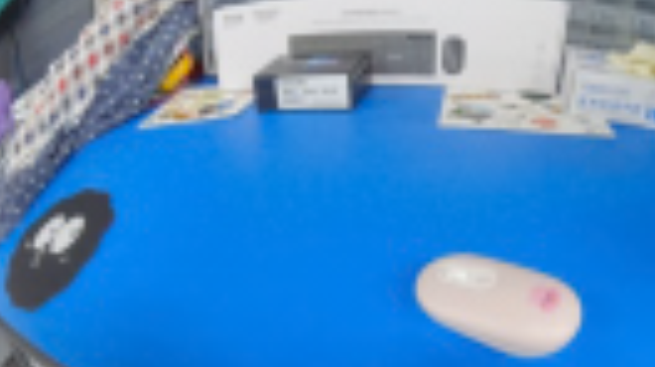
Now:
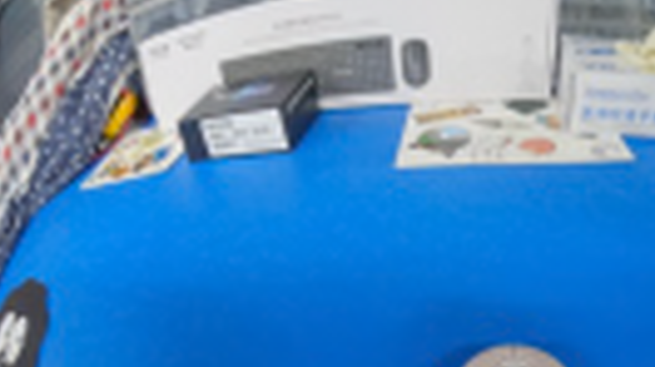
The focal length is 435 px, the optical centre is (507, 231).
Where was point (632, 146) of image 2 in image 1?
[615, 129]
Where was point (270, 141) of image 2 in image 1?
[335, 101]
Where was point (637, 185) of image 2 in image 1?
[616, 153]
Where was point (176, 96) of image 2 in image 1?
[244, 59]
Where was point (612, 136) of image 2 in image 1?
[600, 120]
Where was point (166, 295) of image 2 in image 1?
[253, 193]
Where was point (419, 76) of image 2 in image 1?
[454, 66]
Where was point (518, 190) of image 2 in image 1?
[529, 148]
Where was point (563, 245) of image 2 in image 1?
[561, 180]
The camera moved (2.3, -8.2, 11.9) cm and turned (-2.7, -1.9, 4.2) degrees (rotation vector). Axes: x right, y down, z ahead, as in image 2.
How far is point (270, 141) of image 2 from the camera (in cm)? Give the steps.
Match in image 1: (335, 101)
Lens distortion: too large to triangulate
Estimated depth ≈ 37.9 cm
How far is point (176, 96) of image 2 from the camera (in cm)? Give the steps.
Match in image 1: (244, 59)
Lens distortion: too large to triangulate
Estimated depth ≈ 42.1 cm
